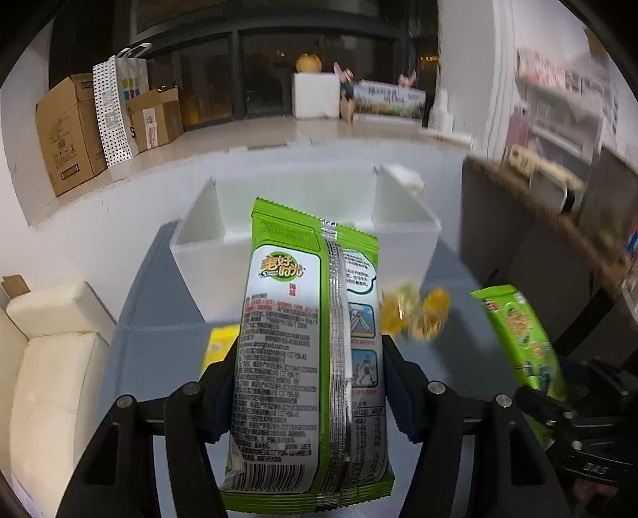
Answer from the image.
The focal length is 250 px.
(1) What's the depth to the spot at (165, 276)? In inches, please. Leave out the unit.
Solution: 13.9
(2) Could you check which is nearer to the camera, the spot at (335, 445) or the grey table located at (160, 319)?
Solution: spot at (335, 445)
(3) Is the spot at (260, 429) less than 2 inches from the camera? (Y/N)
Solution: N
